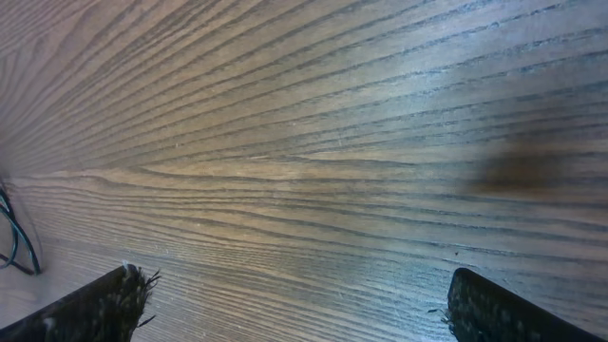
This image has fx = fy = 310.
In camera coordinates, the spot at (452, 309) has a depth of 9.3 cm.
The image puts the spot at (58, 200) at a depth of 31.6 cm.
The spot at (153, 188) sits 22.9 cm from the camera.
The z-distance from the camera to the spot at (443, 40) is 11.7 cm.
